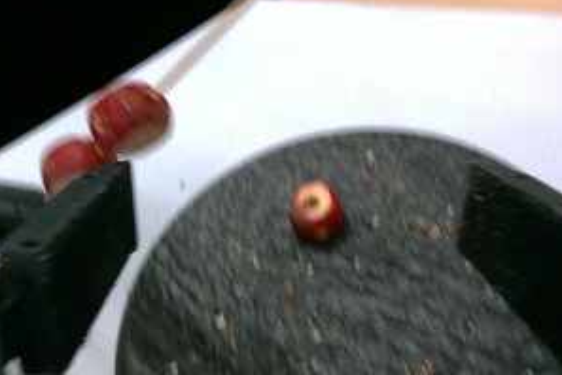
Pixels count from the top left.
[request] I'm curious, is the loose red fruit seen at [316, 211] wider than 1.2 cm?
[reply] Yes
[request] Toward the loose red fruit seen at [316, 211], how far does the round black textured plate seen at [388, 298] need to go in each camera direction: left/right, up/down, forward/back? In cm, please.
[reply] 2.8 cm to the left, 3.5 cm up, 3.0 cm forward
